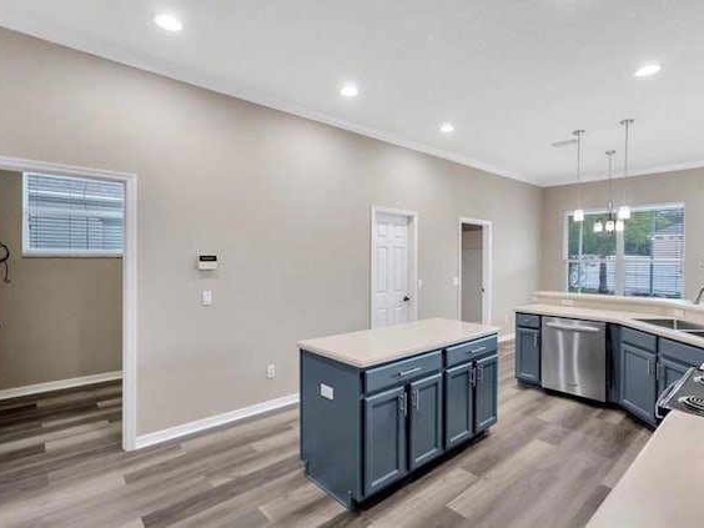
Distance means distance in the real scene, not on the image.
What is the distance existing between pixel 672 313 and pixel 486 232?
3.09 meters

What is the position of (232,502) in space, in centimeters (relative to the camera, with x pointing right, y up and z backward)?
(-73, -147, -243)

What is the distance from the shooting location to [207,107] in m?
3.46

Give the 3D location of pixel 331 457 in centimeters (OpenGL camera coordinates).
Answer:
(-12, -121, -246)

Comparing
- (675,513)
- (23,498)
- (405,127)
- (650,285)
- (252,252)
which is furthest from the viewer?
(650,285)

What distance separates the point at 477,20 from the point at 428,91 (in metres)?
1.13

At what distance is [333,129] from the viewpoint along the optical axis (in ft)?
14.2

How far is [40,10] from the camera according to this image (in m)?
2.57

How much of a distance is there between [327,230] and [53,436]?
9.88ft

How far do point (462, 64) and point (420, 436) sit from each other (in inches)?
111

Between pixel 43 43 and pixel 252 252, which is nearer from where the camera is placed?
pixel 43 43

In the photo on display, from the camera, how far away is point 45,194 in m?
4.56

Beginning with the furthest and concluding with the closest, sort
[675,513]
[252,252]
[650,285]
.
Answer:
[650,285] → [252,252] → [675,513]

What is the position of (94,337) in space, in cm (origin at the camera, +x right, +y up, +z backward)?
(-303, -87, -472)

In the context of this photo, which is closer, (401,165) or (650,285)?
(401,165)

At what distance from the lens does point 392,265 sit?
16.5ft

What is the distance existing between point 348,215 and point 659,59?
9.95 feet

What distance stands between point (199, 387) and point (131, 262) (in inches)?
47.1

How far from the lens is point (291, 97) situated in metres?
3.80

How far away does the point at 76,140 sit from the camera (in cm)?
287

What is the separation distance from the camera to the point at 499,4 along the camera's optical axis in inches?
92.2

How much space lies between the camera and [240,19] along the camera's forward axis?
2.59m

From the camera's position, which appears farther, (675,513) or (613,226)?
(613,226)
